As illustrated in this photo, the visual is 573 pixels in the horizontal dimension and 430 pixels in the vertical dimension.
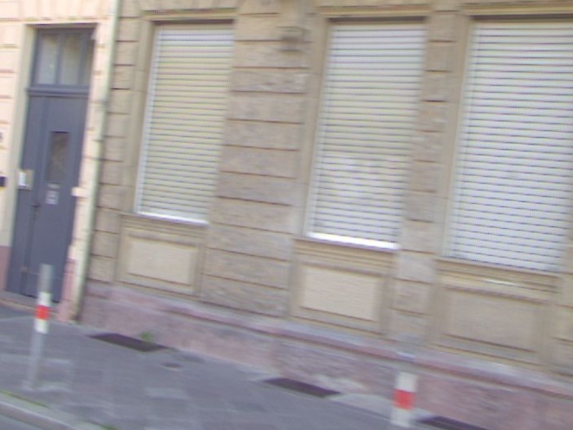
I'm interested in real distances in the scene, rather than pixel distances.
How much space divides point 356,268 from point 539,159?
1.90 meters

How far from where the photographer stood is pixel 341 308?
806cm

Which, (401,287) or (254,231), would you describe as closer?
(401,287)

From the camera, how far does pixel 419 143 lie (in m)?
7.74

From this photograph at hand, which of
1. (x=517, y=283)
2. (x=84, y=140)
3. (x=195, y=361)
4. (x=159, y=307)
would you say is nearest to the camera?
(x=517, y=283)

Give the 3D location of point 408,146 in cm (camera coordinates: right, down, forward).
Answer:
(116, -62, 803)

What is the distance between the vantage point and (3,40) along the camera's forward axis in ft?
35.8

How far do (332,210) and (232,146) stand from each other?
1254 millimetres

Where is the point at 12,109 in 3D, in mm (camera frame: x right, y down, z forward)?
(-3403, -1255, 10738)

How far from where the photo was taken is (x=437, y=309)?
298 inches

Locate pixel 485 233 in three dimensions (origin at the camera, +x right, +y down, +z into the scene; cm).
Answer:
(177, 16, 758)

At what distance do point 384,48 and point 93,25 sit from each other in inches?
151

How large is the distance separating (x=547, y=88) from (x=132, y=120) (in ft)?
15.1

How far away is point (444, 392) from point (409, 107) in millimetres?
2560

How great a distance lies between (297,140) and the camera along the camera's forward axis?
841 centimetres

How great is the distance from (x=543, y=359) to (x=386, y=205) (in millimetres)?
2022

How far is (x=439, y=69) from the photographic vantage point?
764 centimetres

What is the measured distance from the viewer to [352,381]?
25.6 feet

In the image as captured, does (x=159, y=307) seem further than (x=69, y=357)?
Yes

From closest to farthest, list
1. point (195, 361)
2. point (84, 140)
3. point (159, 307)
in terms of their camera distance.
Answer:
1. point (195, 361)
2. point (159, 307)
3. point (84, 140)

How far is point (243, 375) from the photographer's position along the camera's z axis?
794cm

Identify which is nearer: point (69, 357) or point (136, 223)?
point (69, 357)

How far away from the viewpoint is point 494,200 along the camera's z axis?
754 cm
